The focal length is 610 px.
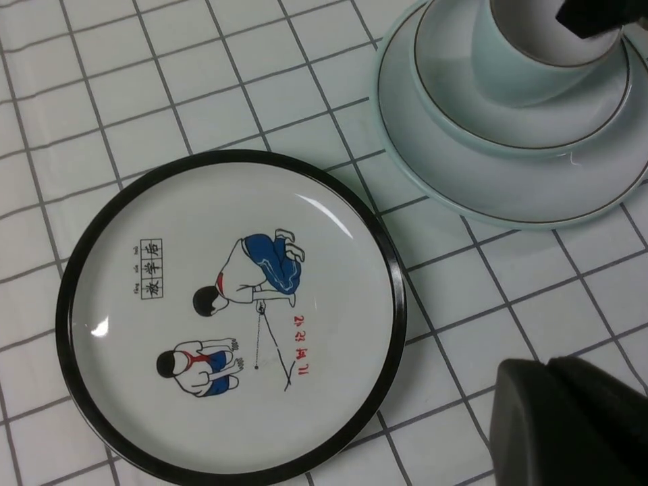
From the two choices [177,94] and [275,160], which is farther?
[177,94]

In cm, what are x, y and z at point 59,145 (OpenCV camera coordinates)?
(-16.9, -6.2, 38.6)

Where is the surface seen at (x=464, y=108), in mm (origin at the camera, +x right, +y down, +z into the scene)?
(86, -83, 380)

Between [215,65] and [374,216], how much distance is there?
0.519 ft

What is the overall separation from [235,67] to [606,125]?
234mm

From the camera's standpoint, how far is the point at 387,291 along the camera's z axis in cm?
34.4

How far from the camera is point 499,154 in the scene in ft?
1.15

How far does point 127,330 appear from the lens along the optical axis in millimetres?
339

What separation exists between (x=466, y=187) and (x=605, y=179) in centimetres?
8.5

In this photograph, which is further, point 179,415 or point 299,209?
point 299,209

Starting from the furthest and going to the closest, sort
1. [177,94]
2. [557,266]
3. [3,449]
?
[177,94] → [557,266] → [3,449]

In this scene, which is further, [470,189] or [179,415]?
[470,189]

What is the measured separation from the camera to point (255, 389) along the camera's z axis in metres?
0.33

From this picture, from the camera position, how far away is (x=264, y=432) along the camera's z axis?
12.74 inches

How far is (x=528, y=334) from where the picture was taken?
357 millimetres

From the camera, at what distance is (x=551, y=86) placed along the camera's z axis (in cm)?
34.1

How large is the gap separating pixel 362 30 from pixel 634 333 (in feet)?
0.86

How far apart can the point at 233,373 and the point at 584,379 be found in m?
0.25

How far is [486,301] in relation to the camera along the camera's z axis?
1.189 ft

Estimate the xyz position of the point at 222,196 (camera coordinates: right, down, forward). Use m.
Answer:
(-0.062, -0.028, 0.368)

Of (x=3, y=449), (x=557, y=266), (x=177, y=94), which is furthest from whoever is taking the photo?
(x=177, y=94)

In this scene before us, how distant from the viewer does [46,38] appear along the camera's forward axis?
414mm

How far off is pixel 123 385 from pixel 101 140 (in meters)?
0.16
